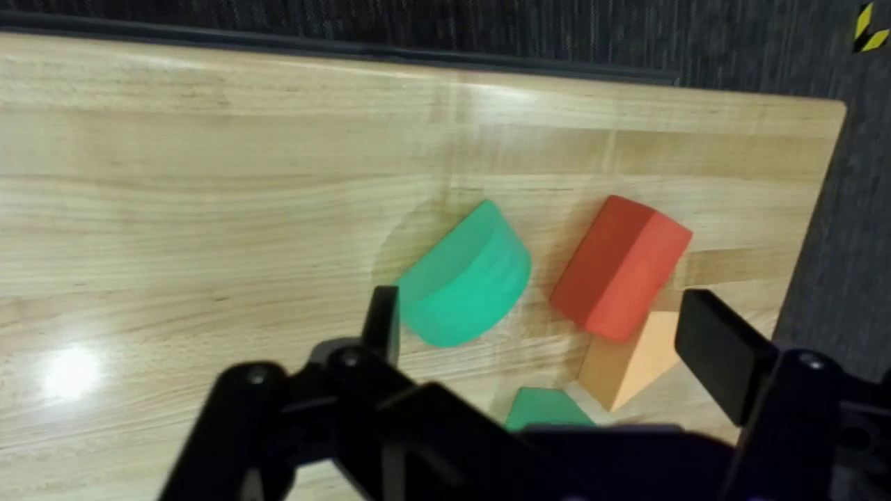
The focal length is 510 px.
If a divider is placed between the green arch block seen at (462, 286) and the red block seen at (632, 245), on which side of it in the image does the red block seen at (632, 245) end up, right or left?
right
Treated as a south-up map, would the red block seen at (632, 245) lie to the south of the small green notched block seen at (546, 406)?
yes
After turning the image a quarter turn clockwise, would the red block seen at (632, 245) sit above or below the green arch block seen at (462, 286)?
below
